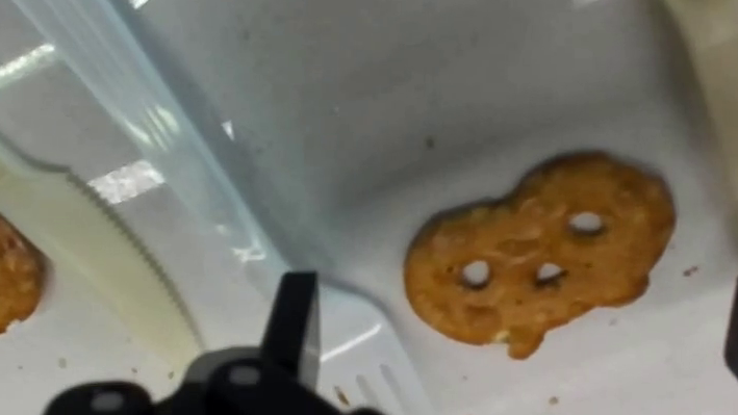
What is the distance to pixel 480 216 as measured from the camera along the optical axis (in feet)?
0.545

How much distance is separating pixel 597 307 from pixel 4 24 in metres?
0.141

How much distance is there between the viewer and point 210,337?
18.5cm

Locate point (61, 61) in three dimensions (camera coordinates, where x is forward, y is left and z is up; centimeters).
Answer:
(15.3, 6.1, 2.9)

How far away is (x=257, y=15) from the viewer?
0.484ft

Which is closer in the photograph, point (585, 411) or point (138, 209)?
point (138, 209)

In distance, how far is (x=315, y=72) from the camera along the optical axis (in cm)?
15.3

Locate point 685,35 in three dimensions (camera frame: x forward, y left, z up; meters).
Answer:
(0.147, -0.061, 0.033)

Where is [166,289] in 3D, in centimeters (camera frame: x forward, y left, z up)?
(17.6, 4.7, -1.9)

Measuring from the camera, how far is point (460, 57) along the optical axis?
151 mm

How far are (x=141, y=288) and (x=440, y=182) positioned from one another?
0.073 m

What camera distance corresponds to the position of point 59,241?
17.0 centimetres

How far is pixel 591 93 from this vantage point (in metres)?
0.154

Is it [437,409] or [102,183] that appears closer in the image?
[102,183]

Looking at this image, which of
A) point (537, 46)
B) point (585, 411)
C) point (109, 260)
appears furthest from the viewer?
point (585, 411)

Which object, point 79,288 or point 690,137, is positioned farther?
point 79,288

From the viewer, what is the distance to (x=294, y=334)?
0.128 metres

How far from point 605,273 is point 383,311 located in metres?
0.051

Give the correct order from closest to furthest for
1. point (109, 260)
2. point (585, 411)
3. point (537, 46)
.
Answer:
point (537, 46)
point (109, 260)
point (585, 411)

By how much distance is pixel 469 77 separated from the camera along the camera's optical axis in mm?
153

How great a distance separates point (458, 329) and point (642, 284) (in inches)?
1.70

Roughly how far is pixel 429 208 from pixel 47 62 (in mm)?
83
